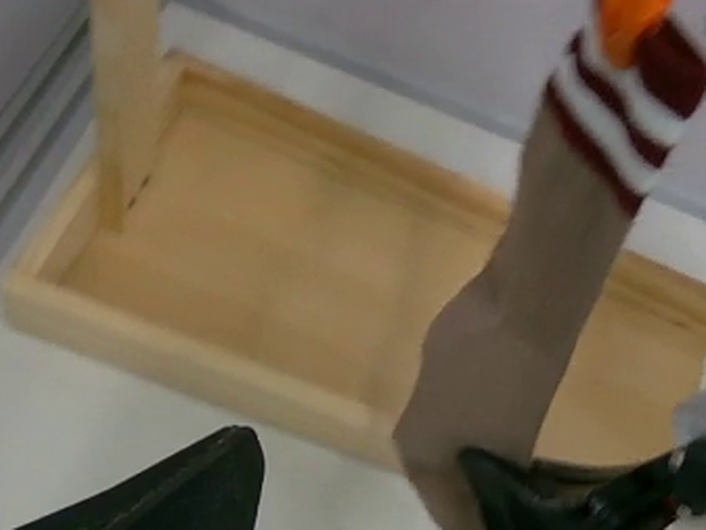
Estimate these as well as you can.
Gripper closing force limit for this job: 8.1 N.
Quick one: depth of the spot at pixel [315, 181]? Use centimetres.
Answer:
about 68.1 cm
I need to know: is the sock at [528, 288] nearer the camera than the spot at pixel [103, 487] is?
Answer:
yes
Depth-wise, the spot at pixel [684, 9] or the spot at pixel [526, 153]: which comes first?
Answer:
the spot at pixel [526, 153]
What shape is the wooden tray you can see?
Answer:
The wooden tray is rectangular.
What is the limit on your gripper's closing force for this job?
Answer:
8.1 N
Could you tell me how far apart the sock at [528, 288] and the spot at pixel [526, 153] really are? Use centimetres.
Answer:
about 5.6 cm
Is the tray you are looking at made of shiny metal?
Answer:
No, it looks like pale wood.
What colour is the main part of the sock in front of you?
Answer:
The main part of the sock is greyish brown.
